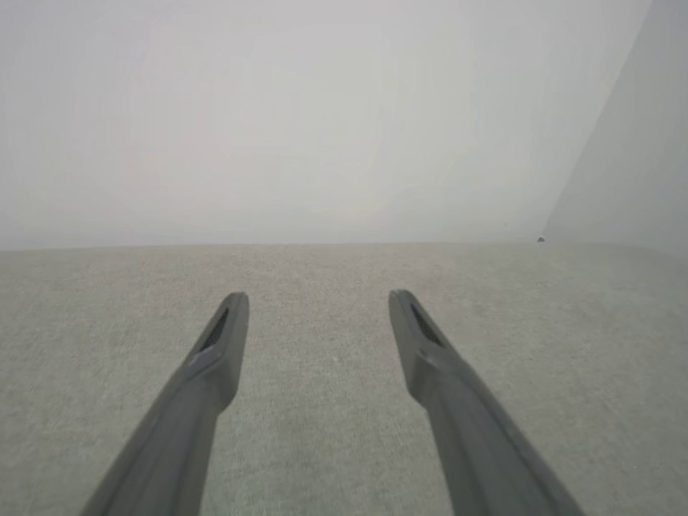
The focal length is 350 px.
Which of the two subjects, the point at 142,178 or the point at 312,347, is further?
the point at 142,178

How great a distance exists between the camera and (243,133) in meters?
0.442

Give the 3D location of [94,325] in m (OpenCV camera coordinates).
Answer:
(-0.166, 0.045, 0.224)

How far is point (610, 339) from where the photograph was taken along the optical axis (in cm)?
29.2

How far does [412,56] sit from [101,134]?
40.4 cm

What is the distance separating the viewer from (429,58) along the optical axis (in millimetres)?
474

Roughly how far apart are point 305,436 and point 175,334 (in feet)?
0.359

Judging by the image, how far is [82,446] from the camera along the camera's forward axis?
15.8 centimetres

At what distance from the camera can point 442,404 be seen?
75 mm

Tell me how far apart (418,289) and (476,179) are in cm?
38.0

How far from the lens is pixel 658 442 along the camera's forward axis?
0.701 feet

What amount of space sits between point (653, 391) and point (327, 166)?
16.36 inches

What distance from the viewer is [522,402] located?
22.1cm

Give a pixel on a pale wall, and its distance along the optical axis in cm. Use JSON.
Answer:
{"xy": [222, 107], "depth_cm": 41.7}

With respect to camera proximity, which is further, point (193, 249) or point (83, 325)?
point (193, 249)

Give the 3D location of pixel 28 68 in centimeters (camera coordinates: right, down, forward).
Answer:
(-33.0, -19.8, 32.7)

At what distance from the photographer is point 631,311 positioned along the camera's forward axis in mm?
338

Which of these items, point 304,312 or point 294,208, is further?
point 294,208
